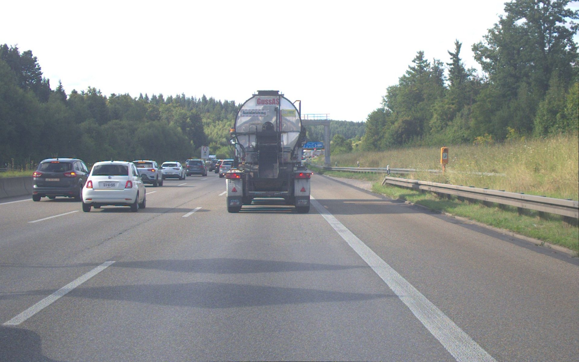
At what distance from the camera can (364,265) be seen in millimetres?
14884

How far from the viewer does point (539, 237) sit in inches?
788

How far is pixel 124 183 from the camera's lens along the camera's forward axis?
95.7ft

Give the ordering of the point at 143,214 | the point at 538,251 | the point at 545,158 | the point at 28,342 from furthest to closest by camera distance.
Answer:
the point at 545,158, the point at 143,214, the point at 538,251, the point at 28,342

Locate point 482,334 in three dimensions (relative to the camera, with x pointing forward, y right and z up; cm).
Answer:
(913, 172, -138)

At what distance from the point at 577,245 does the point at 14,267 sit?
9.28 m

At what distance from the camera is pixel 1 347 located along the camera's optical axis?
8.45m

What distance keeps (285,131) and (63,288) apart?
18147 millimetres

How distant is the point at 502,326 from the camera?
9549 mm

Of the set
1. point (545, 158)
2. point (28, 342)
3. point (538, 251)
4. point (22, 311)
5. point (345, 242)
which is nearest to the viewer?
point (28, 342)

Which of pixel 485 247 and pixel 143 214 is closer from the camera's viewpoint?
pixel 485 247

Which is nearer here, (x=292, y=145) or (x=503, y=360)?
(x=503, y=360)

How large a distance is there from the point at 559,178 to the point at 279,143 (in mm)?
10585

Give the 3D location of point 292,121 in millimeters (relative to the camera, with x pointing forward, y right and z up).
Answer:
(30080, 150, 1605)

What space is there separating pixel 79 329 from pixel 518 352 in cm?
387

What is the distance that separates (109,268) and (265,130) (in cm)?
1586

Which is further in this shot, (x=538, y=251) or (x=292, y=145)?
(x=292, y=145)

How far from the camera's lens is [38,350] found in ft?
27.1

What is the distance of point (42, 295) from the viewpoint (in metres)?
11.6

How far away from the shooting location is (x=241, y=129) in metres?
35.1

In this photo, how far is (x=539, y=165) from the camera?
4470cm

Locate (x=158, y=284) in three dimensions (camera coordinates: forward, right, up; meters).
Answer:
(12.56, -1.57, -1.30)

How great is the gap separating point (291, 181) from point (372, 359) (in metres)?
21.6
